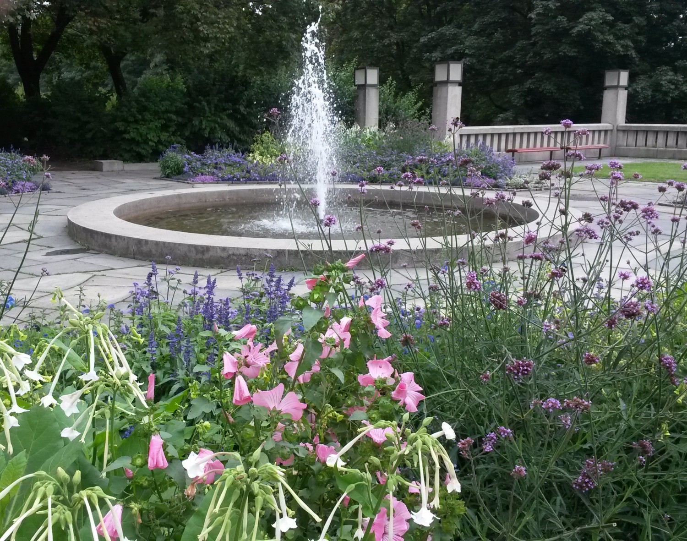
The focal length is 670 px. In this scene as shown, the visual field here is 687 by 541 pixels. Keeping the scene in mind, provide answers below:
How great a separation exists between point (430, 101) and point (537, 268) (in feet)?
96.1

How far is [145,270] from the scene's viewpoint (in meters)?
5.35

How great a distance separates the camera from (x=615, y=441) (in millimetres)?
1853

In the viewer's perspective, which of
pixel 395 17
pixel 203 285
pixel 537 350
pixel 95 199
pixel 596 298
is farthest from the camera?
pixel 395 17

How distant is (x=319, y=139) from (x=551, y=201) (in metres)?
6.53

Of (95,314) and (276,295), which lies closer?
(95,314)

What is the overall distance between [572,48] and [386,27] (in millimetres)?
9290

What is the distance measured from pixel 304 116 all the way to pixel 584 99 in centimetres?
1275

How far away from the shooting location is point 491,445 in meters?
1.66

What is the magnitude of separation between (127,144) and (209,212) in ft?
25.1

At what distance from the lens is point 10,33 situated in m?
17.9

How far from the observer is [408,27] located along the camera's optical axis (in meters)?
29.6

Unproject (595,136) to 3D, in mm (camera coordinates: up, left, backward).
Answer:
(3698, -6960, -18625)

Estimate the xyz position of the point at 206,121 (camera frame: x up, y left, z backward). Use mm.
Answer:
(3582, 3279, -16156)

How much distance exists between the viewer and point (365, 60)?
30.7 m

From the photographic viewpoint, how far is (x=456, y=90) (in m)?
16.1

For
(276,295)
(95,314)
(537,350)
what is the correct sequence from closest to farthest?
1. (95,314)
2. (537,350)
3. (276,295)

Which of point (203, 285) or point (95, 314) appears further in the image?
point (203, 285)

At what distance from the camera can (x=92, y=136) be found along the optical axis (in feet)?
52.9

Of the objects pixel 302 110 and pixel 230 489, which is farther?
pixel 302 110

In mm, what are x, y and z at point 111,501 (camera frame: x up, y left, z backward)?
(-360, 361, -1050)

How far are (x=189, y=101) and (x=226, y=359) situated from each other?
16015mm

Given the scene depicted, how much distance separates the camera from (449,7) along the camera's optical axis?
2861cm
